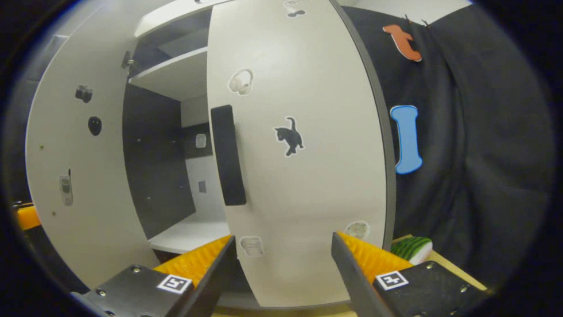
Q: how far apart point x=375, y=171 and point x=140, y=135
I need it in centimetres.
A: 51.6
Q: Which is closer: point x=249, y=162, point x=140, y=135?
A: point x=249, y=162
Q: How far into the scene is point x=423, y=142, counting from the camera? I need it in centimetres.
A: 55.5
Q: Point x=295, y=101 is how far from the camera? I need it in centimetres.
A: 24.3
Q: Is point x=406, y=88 nearer to the camera than point x=375, y=171, or the other way round?
A: point x=375, y=171
